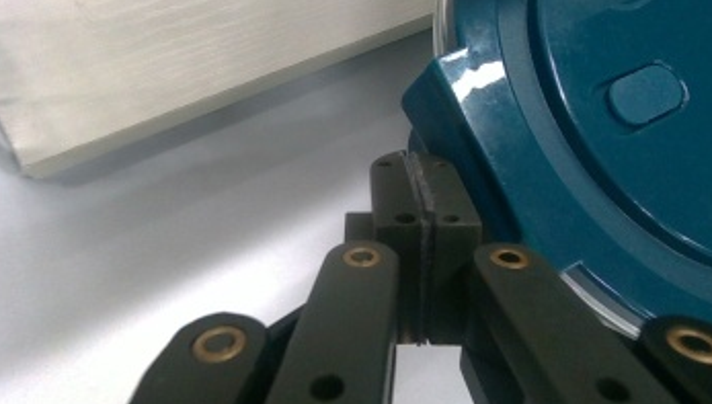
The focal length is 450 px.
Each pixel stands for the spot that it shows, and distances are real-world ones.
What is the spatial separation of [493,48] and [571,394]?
0.242 ft

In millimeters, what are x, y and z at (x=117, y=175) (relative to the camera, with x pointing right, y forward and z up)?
(-71, 136, 8)

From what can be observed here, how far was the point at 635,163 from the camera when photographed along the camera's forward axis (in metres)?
0.10

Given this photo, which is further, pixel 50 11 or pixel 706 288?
pixel 50 11

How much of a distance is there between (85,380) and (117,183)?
0.180 ft

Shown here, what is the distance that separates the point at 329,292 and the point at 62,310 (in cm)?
9.4

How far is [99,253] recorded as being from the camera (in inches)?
5.11

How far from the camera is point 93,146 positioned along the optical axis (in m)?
0.12

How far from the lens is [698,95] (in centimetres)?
10.0

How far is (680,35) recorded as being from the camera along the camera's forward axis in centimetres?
10.3

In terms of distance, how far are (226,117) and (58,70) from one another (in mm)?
46

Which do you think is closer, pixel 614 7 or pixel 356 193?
pixel 614 7

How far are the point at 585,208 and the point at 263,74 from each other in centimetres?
9.9

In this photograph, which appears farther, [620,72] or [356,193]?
[356,193]

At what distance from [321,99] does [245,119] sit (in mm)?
27

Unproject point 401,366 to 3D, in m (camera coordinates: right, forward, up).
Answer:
(0.014, 0.139, -0.052)

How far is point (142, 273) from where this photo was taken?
131mm

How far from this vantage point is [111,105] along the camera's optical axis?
12.7 cm

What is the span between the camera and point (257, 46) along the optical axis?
0.465 feet

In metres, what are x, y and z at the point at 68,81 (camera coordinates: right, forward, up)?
(-0.079, 0.126, 0.033)

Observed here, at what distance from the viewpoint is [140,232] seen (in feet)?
0.44
